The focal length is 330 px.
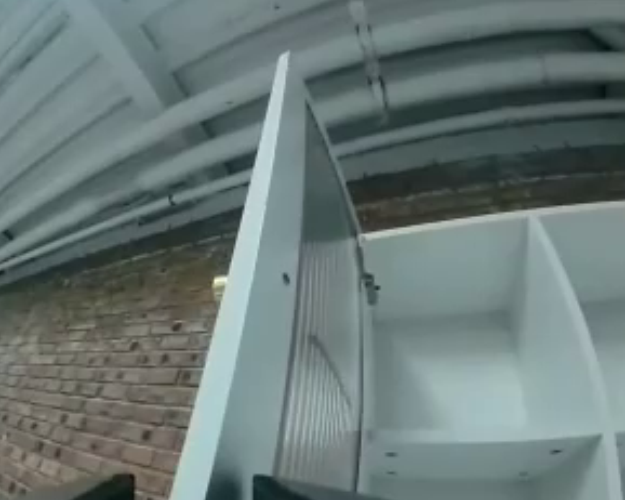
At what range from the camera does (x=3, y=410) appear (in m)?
0.795

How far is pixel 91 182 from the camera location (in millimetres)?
1267

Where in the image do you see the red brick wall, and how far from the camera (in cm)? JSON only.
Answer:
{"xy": [50, 347], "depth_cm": 99.3}

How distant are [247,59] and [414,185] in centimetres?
74.9

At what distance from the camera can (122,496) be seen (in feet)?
0.209

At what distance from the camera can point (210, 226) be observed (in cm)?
124.1

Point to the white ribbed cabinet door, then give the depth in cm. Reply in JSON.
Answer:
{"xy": [245, 423], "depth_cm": 10.4}

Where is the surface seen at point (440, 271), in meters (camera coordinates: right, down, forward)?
(0.213, 0.031, 0.572)

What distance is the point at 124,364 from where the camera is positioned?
2.757ft

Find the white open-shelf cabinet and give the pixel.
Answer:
(580, 401)

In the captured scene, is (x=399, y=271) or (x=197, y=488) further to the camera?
(x=399, y=271)

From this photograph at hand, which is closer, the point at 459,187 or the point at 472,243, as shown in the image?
the point at 472,243

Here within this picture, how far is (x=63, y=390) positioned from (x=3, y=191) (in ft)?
5.299

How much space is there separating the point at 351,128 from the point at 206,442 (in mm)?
1060

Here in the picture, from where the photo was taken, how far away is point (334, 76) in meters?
1.001

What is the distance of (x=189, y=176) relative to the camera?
1.132m

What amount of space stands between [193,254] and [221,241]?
11.6 cm

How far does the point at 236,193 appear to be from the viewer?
1.251 m

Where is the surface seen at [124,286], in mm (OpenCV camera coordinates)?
(-721, 124, 1126)

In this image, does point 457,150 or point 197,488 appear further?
point 457,150
